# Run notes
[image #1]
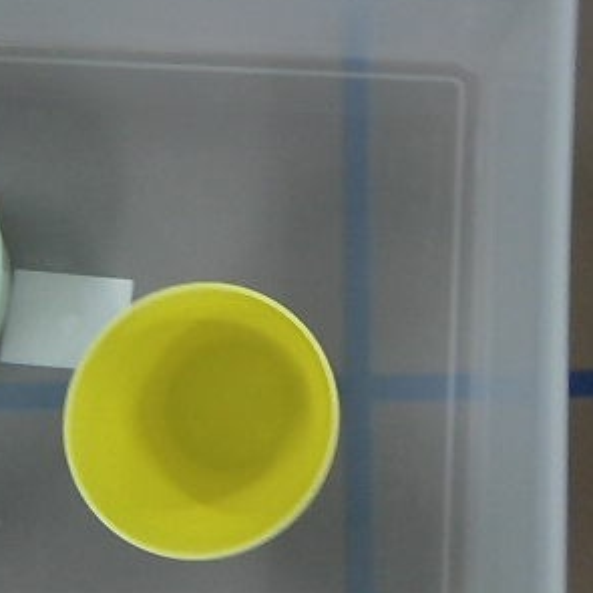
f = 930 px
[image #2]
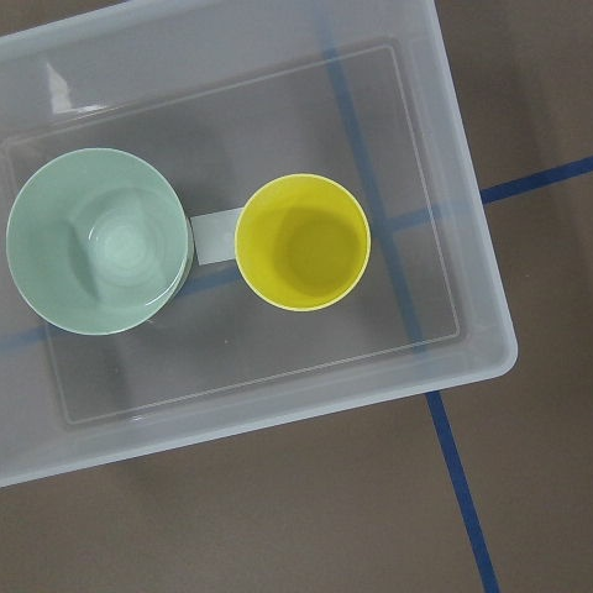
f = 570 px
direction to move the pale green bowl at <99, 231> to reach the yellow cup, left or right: right
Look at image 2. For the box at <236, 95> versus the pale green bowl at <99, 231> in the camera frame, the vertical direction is up.
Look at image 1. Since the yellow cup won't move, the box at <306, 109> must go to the left in the image to meet it.
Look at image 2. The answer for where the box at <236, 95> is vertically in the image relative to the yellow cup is up.
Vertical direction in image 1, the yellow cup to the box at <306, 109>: up.
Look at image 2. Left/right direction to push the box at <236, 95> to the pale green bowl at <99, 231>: left.
